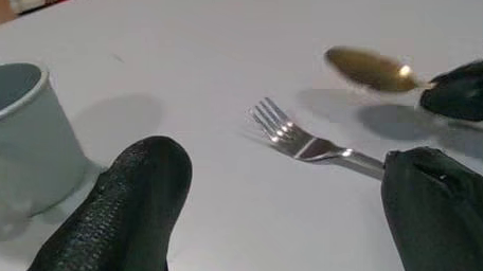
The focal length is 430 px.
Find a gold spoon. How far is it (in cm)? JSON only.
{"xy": [368, 69], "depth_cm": 27.5}
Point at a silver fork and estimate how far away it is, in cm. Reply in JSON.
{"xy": [290, 139], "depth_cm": 30.7}
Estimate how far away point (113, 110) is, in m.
0.378
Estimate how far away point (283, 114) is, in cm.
33.2
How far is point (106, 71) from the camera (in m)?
0.441
